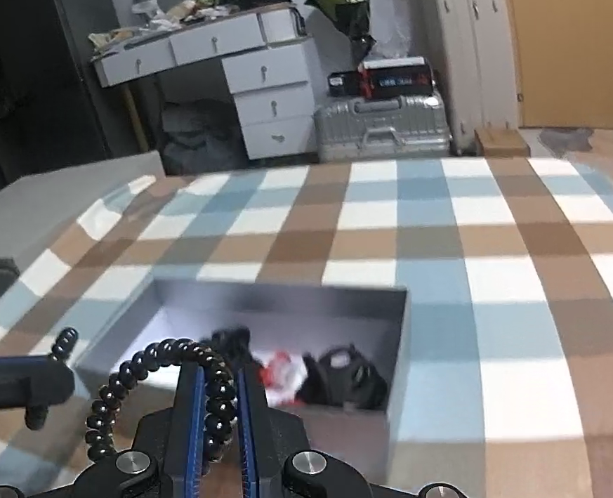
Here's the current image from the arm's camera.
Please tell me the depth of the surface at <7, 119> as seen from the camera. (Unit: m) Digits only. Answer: 1.98
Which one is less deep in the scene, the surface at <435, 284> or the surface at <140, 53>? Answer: surface at <435, 284>
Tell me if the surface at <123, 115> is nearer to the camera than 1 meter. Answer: no
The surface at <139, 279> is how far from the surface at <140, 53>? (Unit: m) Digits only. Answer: 1.61
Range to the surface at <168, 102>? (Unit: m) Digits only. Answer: 2.09
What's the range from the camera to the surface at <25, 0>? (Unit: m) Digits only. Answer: 1.51
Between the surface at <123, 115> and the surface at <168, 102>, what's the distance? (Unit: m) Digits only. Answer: 0.25
